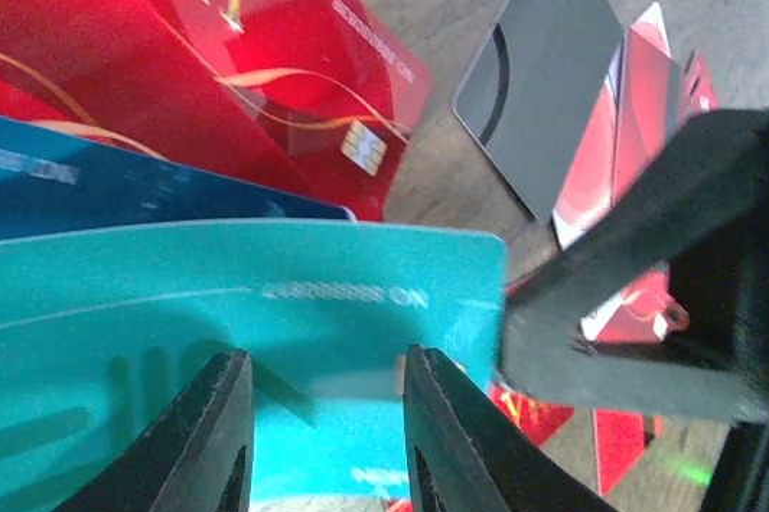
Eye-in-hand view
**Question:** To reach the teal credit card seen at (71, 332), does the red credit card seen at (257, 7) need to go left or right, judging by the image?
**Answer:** Left

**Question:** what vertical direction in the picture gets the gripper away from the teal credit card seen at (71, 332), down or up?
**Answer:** Down

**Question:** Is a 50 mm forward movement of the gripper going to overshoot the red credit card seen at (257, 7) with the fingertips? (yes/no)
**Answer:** Yes

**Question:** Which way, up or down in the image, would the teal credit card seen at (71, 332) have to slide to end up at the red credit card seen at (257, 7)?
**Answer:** Up

